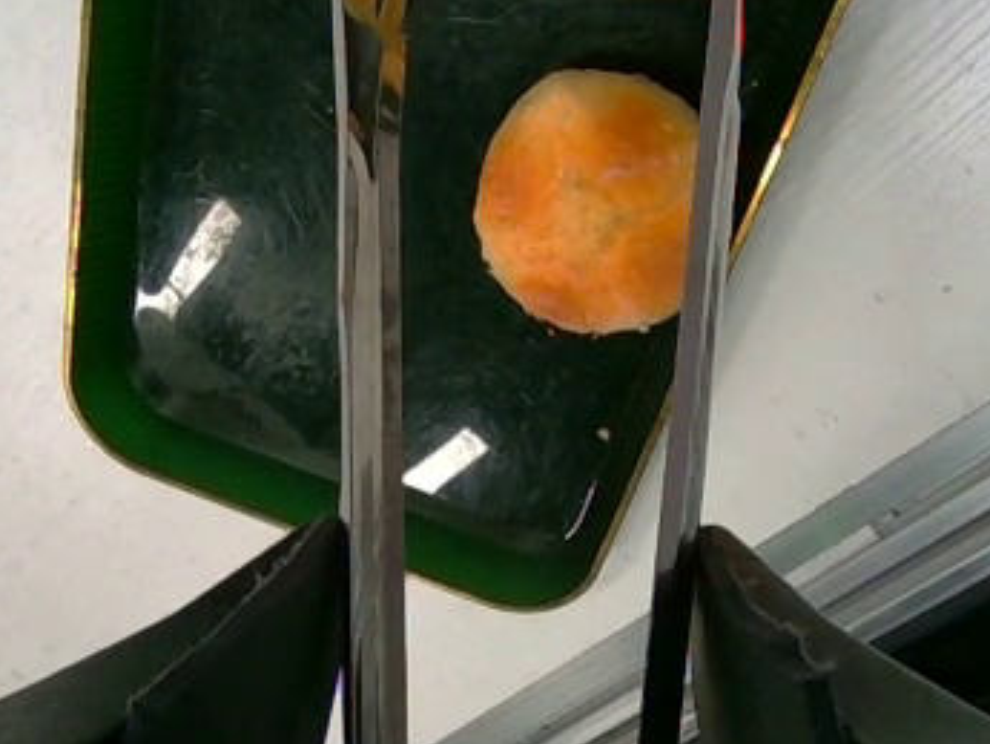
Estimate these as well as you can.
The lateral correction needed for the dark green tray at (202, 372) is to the left.
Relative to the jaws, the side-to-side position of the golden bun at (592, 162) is 1.2 cm right.
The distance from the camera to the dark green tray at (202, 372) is 37.1 cm.
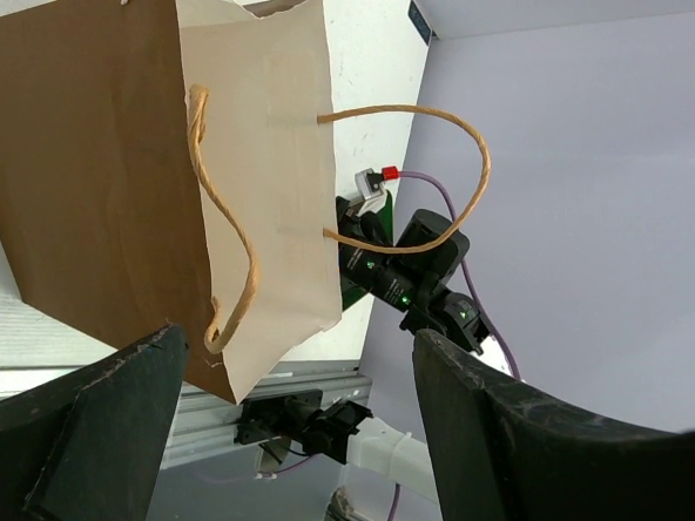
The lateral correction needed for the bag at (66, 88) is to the left.
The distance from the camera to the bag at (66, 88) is 24.0 cm.
